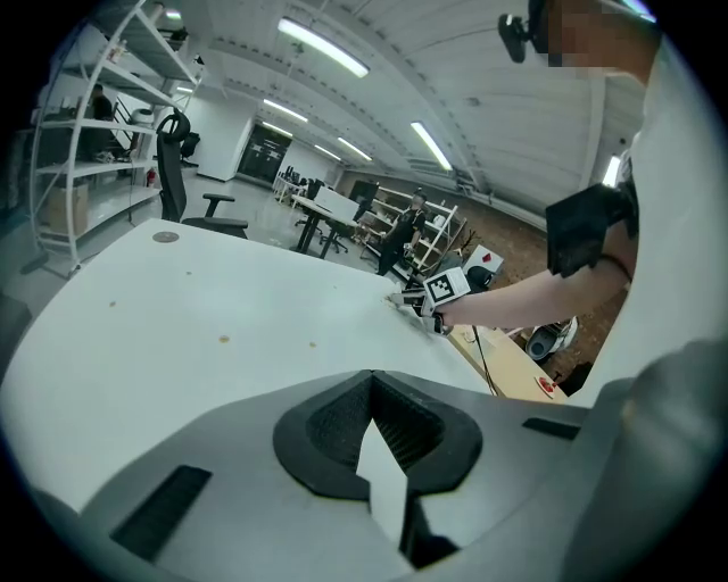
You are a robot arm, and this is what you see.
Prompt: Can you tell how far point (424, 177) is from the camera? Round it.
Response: Roughly 401 centimetres.

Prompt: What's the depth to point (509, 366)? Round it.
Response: It's 56 centimetres away.

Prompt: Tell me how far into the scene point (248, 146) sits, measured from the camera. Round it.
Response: I'd estimate 427 centimetres.

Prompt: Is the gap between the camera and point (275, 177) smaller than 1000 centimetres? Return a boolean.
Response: true

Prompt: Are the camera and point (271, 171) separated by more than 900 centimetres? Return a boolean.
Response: false

